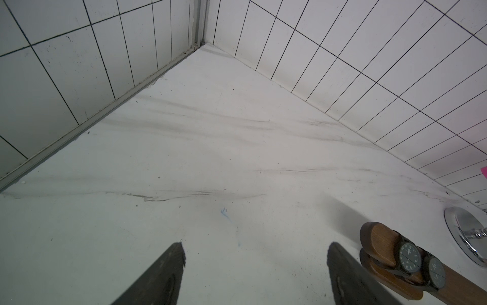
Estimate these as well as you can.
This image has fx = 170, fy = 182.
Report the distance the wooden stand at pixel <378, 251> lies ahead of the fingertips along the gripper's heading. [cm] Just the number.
10.1
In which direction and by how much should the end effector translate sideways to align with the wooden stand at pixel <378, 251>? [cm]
18.5 to the right
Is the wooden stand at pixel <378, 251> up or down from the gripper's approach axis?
down
